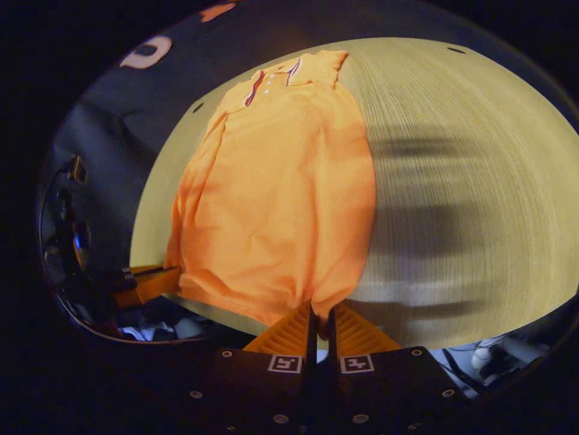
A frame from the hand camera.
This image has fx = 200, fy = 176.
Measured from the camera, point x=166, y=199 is 35.6 centimetres away.
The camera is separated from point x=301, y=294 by 14.1 centimetres.
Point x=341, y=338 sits 8.5 centimetres from the camera.
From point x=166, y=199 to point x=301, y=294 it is 36.9 centimetres.
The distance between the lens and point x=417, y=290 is 10.6 centimetres.
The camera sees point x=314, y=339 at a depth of 8.9 centimetres.
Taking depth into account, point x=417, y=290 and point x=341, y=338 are 6.8 centimetres apart.
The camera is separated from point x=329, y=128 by 18.1 centimetres.
